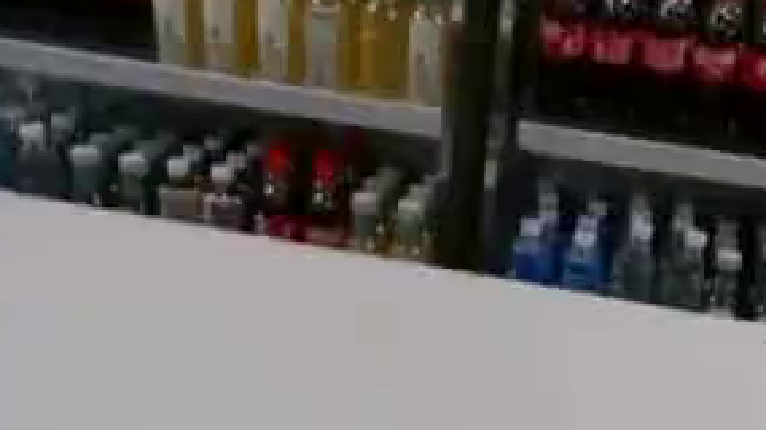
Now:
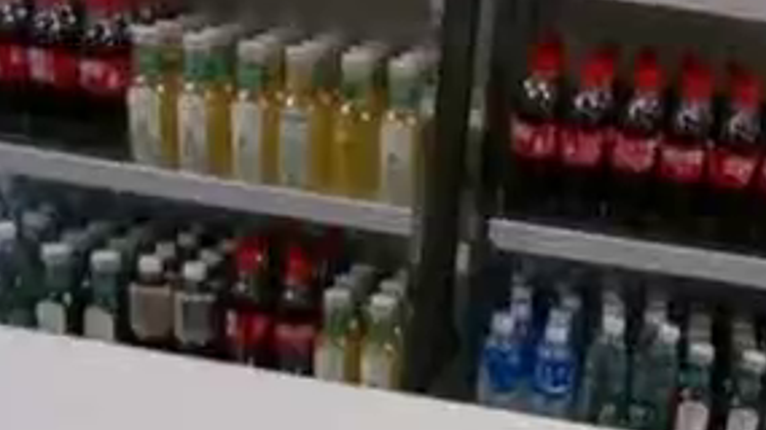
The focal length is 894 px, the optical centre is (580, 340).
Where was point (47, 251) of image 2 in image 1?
[74, 152]
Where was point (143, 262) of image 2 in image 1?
[171, 164]
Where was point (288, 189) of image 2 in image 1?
[315, 89]
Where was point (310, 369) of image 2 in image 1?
hidden
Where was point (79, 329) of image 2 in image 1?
hidden
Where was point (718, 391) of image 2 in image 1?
[744, 297]
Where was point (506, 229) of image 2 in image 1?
[535, 132]
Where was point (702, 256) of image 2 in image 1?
[733, 160]
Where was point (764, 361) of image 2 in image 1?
out of view
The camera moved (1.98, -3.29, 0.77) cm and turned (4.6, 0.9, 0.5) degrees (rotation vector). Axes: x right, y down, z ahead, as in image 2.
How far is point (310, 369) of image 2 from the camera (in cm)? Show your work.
Match in image 1: hidden, so can't triangulate
Estimated depth ~ 136.8 cm
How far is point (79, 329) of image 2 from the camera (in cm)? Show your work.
Match in image 1: hidden, so can't triangulate
Estimated depth ~ 137.2 cm
